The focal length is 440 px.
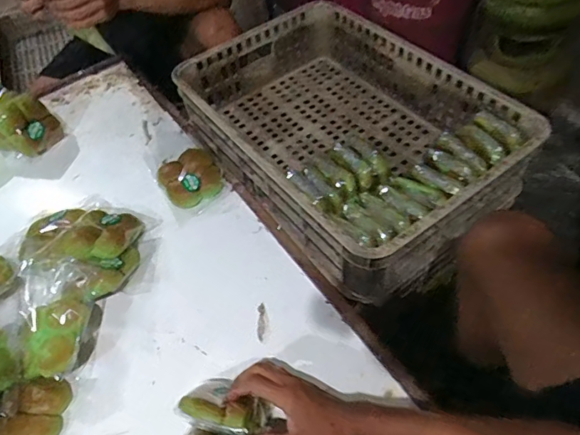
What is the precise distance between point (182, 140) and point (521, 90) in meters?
0.869

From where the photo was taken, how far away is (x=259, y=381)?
52.6cm

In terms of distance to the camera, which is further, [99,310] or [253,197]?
[253,197]

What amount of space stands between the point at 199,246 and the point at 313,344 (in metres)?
0.268

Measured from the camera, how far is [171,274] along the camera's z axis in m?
0.738

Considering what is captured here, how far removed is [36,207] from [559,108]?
1382 mm

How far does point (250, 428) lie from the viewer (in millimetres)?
493

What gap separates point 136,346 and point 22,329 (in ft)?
0.577

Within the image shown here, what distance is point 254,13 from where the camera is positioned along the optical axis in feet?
4.873

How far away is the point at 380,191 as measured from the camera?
70.5 cm

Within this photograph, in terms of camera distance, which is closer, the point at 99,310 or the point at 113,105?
the point at 99,310

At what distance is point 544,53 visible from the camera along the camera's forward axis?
1051 mm

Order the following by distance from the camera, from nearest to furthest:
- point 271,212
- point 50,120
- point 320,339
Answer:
point 320,339 < point 271,212 < point 50,120

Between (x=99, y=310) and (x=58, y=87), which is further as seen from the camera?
(x=58, y=87)

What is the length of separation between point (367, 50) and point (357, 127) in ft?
0.589

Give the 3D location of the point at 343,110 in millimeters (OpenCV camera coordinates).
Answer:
(116, -233, 974)

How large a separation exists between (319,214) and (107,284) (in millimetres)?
352

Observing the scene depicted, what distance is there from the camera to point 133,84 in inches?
41.13

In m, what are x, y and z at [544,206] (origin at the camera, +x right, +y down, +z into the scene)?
(0.710, -0.030, 1.222)

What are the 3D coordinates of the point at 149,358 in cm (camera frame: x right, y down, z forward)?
(-21.0, 21.1, 64.7)

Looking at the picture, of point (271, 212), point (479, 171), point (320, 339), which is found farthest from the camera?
point (271, 212)

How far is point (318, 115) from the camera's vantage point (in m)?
0.972

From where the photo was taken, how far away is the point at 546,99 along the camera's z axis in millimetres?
1211
